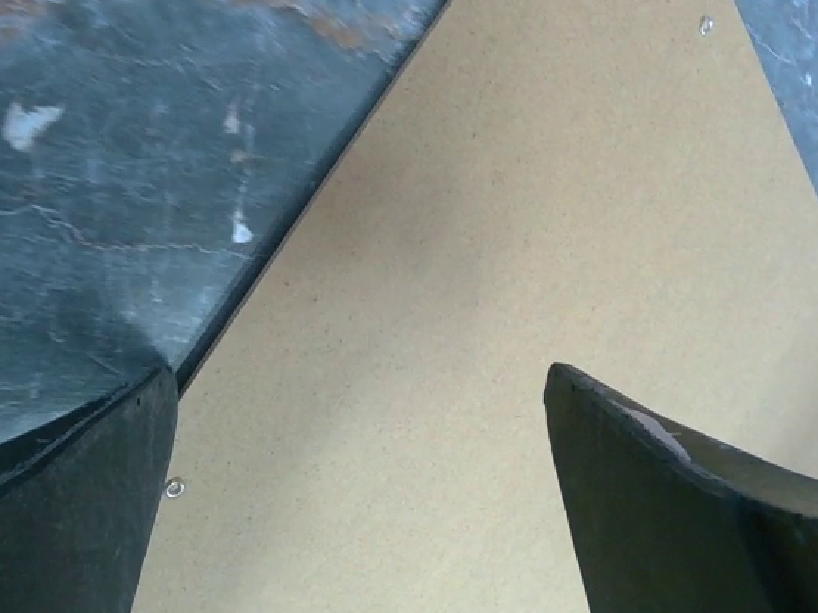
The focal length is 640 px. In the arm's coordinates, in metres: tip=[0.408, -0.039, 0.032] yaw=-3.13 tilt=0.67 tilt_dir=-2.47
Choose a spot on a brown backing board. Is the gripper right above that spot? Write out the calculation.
Brown backing board: at (566, 217)
Going straight down, the gripper lands at: (318, 343)
Offset right in the picture ≈ 0.086 m
Offset up in the picture ≈ 0.017 m
Picture right, in the arm's axes = (cos(yaw), sin(yaw)) = (cos(-3.13), sin(-3.13)) = (-1.000, -0.012)
Picture up, in the arm's axes = (-sin(yaw), cos(yaw)) = (0.012, -1.000)
Move = offset right * picture right + offset up * picture up = 0.086 * (-1.000, -0.012) + 0.017 * (0.012, -1.000) = (-0.086, -0.018) m
Goal = tip + move = (0.408, -0.039) + (-0.086, -0.018) = (0.322, -0.057) m
Length of the move = sqrt((-0.086)^2 + (-0.018)^2) = 0.088 m
Lined up (within 0.02 m)? 0.088 >= 0.02, so no
